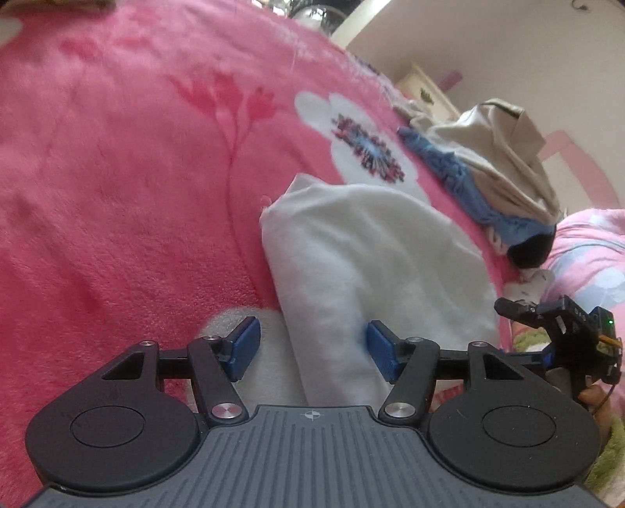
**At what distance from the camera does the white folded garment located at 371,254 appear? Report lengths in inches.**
6.7 in or so.

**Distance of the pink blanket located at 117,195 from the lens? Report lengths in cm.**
It's about 13.6 cm away.

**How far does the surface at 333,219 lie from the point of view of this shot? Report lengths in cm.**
Looks like 16.7 cm.

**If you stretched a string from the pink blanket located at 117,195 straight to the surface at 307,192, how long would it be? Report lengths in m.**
About 0.115 m apart.

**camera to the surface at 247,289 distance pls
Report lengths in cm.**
The depth is 16.3 cm.

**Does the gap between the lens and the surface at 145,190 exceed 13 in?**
no

